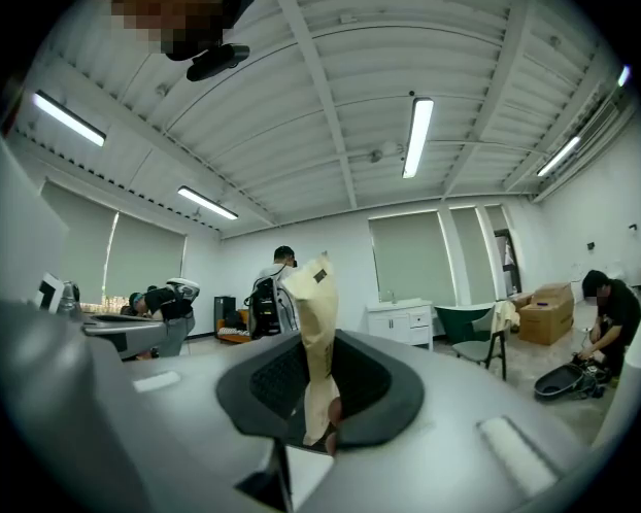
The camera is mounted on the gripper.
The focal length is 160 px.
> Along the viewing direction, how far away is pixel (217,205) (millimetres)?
2223 millimetres
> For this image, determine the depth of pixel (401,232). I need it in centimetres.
283 centimetres
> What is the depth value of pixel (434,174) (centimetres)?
214 centimetres
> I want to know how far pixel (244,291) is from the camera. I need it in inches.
138 inches
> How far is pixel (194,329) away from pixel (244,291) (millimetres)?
1537 millimetres
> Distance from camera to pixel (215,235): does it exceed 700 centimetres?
No
